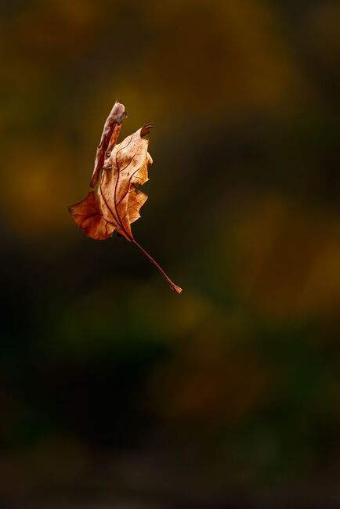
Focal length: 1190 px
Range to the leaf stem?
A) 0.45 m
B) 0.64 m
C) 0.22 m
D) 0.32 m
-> B
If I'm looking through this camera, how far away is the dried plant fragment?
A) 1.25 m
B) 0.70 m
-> B
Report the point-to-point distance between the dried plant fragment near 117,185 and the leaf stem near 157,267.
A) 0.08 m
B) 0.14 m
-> A
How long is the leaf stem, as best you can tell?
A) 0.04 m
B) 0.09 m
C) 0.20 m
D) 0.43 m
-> A
